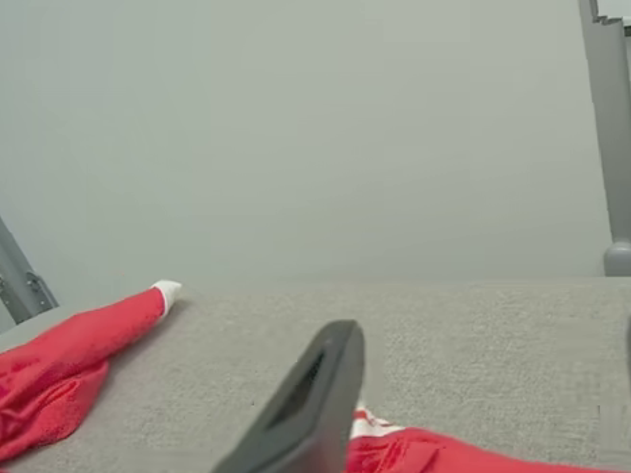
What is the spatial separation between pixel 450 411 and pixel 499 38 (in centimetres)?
45.1

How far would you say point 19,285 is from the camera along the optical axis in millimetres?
1273

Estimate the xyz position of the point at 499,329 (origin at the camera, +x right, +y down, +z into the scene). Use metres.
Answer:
(0.106, 0.054, 0.375)

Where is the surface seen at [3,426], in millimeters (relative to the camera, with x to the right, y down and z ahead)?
(-175, 109, 420)

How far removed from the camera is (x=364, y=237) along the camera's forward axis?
856mm

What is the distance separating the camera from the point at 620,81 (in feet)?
1.972

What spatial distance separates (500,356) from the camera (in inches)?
13.57

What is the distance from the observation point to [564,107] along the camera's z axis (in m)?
0.642

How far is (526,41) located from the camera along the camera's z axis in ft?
2.082

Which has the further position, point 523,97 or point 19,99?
point 19,99

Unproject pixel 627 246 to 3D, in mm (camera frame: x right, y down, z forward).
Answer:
(334, 9, 670)

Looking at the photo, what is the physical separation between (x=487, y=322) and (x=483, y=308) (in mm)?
21

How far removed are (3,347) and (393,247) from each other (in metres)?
0.424

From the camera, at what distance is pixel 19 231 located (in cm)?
123.3

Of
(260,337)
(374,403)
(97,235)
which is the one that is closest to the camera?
(374,403)

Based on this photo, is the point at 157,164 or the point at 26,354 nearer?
the point at 26,354

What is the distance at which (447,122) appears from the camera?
2.359 ft

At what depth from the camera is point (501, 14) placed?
25.03 inches

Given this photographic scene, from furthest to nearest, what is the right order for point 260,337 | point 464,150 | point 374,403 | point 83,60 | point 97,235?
point 97,235 → point 83,60 → point 464,150 → point 260,337 → point 374,403

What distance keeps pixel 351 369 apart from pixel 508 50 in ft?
2.012

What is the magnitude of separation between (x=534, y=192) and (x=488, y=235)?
83 millimetres

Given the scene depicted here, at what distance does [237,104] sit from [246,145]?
52 millimetres
